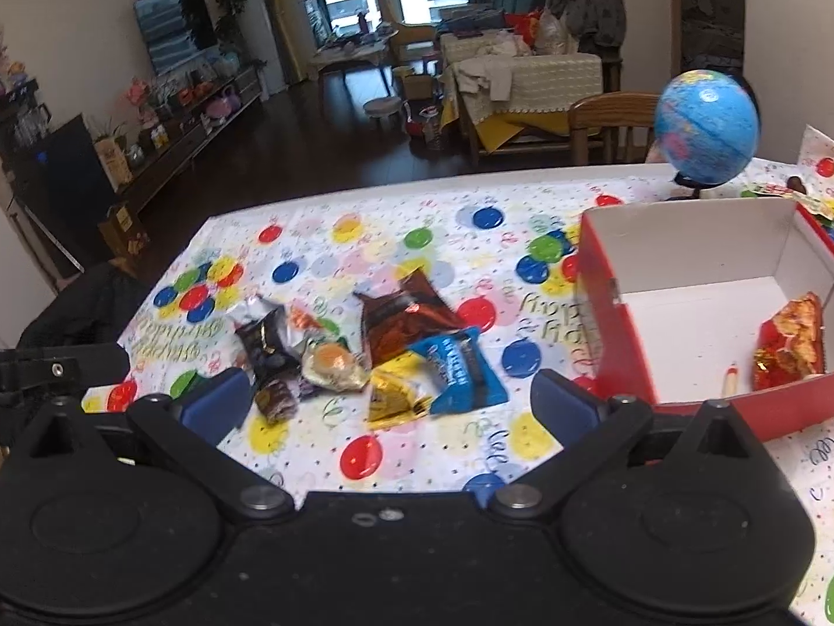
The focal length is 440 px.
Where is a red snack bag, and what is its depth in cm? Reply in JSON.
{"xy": [400, 319], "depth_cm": 40.6}
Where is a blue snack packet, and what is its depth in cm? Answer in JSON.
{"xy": [471, 384], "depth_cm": 34.7}
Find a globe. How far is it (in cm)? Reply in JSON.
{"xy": [707, 125], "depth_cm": 35.8}
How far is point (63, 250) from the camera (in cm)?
188.0
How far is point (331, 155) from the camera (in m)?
2.745
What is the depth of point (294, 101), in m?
4.029
